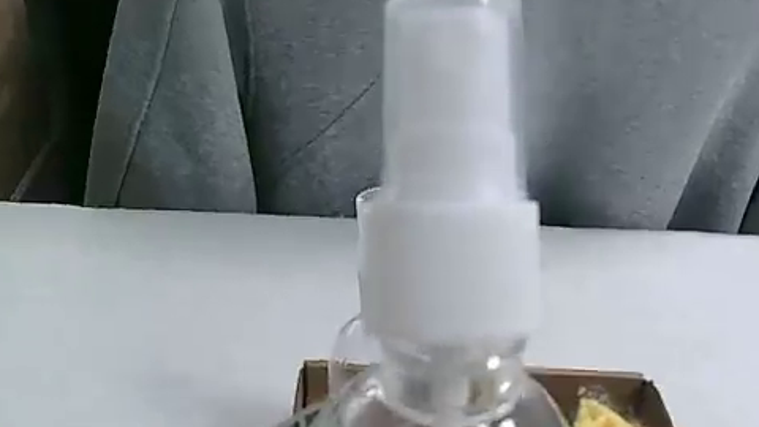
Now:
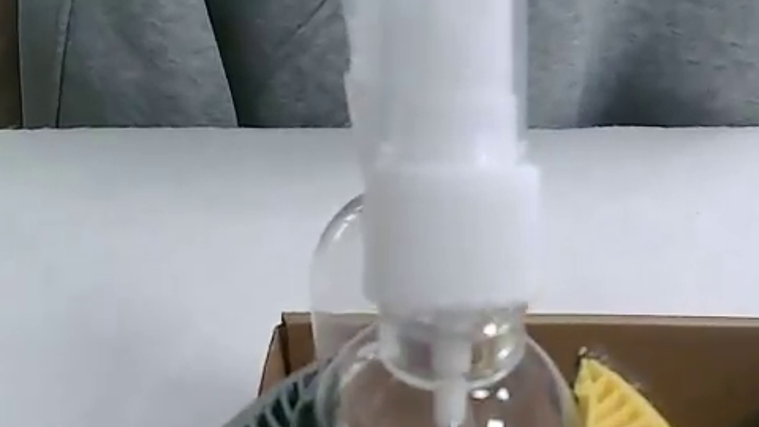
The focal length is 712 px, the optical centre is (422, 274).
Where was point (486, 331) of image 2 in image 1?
moved
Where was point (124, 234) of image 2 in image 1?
[183, 295]
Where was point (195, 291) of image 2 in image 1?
[237, 339]
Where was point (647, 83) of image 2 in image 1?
[564, 193]
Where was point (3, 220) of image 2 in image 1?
[95, 280]
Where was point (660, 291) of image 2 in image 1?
[554, 351]
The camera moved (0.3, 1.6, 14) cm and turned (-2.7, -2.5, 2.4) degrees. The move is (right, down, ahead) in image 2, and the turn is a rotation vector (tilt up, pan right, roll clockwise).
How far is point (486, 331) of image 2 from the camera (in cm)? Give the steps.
In image 1: it moved, so can't triangulate
Depth by eye ≈ 10.3 cm
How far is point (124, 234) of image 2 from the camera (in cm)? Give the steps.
In image 1: (183, 295)
Lens distortion: small
Without the rotation = (183, 295) rotated by (2.7, 2.5, -2.4) degrees = (218, 271)
Disparity in x = 218 − 124 = 94 px
Pixels from centre = 218 − 422 = -204 px
Depth = (focal length × move right − pixels from centre × move ahead) / disparity = (712 × 0.3 − (-204) × 14) / 94 = (213.6 − (-2856)) / 94 = 3069.6 / 94 = 32.7 cm
